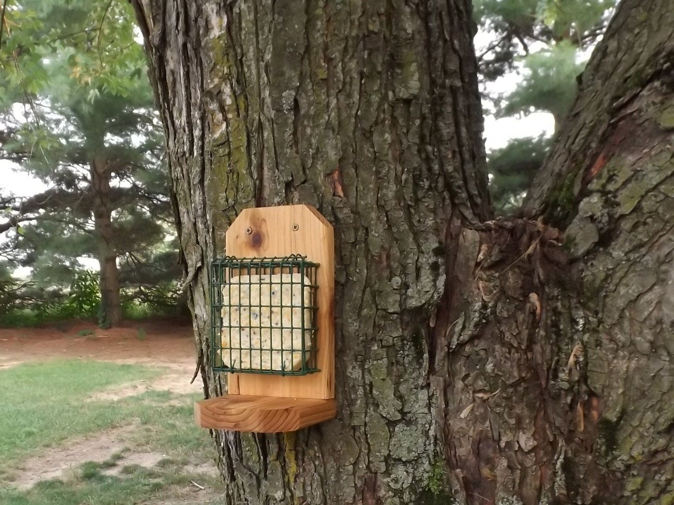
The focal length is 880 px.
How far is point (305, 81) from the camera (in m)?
0.98
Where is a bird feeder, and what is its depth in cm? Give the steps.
Position in the image: (271, 323)
Edge pixels: (264, 430), (282, 205)
Size in pixels = √((282 - 264)² + (430 - 205)²) = 226 px
Real size ≈ 25.9 cm
Distance = focal length · real size / size in pixels = 880 · 25.9 / 226 = 100.8 cm
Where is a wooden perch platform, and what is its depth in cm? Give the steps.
Position in the image: (263, 412)
Edge pixels: (194, 413), (336, 411)
Size in pixels = √((336 - 194)² + (413 - 411)²) = 142 px
Real size ≈ 15.6 cm
Distance = focal length · real size / size in pixels = 880 · 15.6 / 142 = 96.7 cm
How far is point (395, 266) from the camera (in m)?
0.97
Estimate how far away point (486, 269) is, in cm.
94.9
